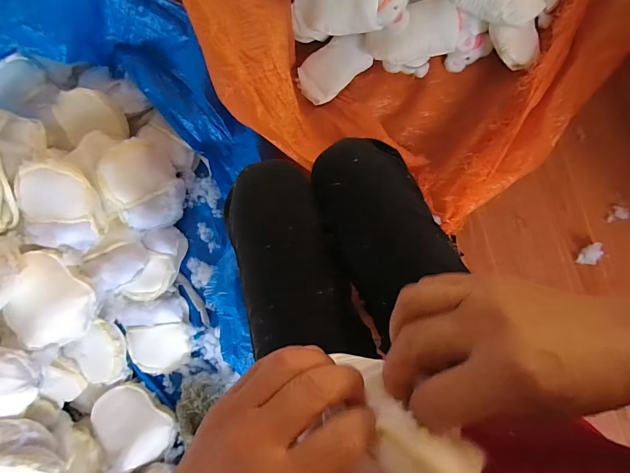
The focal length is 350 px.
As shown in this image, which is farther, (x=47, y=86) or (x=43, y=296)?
(x=47, y=86)

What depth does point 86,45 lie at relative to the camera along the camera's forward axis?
707mm

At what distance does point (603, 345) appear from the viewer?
0.165m

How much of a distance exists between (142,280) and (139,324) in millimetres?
108

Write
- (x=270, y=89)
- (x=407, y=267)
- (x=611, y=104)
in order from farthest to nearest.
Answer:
(x=611, y=104), (x=270, y=89), (x=407, y=267)

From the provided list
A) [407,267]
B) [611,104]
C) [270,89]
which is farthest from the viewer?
[611,104]

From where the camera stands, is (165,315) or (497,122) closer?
(497,122)

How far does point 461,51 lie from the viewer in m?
0.691

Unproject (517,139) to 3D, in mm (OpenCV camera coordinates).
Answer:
(385, -186, 658)

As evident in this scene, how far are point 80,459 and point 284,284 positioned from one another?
2.330ft

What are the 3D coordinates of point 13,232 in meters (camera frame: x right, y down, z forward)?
(-0.562, -0.008, 0.648)

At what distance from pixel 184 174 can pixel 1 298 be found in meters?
0.380

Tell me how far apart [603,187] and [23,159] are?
112.9 centimetres

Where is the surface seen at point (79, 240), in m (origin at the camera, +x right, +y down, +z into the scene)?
(-0.455, 0.007, 0.676)

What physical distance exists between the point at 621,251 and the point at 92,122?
1.128 meters

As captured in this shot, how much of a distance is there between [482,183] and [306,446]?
610 millimetres

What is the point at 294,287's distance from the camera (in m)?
0.384

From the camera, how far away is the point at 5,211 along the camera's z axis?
2.131ft

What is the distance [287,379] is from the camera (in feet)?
0.607

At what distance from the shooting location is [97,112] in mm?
702

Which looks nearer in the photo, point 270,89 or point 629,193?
point 270,89

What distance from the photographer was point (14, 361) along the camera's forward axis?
612mm

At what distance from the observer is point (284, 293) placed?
38.2 centimetres
